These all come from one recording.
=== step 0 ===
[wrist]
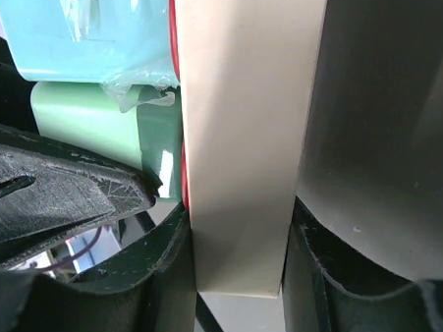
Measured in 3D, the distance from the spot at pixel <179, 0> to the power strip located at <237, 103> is 3 centimetres.
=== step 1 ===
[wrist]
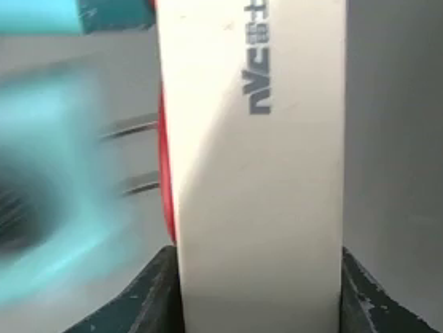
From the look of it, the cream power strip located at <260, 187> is 10 centimetres from the camera.
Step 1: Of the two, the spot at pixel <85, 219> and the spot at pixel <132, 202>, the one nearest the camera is the spot at pixel <85, 219>.
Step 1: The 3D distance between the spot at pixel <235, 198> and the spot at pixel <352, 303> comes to 3 centimetres.
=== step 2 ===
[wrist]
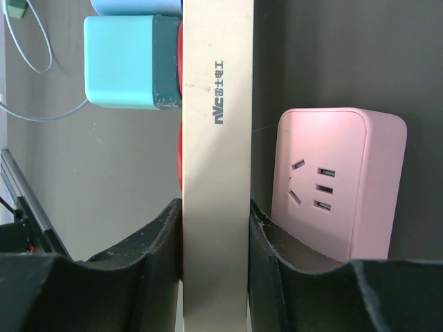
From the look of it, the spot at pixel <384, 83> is 11 centimetres from the camera.
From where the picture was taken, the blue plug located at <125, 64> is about 12 centimetres away.
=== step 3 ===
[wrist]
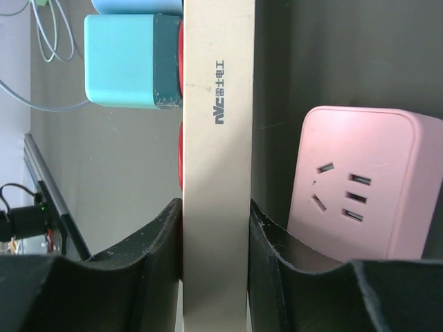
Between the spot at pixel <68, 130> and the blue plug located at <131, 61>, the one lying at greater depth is the spot at pixel <68, 130>.
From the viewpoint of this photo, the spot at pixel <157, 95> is 12 centimetres away.
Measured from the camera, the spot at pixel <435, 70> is 10 centimetres away.
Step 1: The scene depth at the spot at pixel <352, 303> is 11 centimetres.
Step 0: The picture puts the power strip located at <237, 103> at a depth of 9 centimetres.
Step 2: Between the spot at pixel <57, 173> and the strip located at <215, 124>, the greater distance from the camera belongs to the spot at pixel <57, 173>.
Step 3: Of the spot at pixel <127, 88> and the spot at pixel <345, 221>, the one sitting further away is the spot at pixel <127, 88>.
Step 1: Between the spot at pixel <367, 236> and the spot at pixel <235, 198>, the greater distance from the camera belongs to the spot at pixel <367, 236>.
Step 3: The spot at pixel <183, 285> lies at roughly 12 centimetres from the camera.
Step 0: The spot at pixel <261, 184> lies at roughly 11 centimetres from the camera.
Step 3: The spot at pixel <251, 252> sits 11 centimetres from the camera.
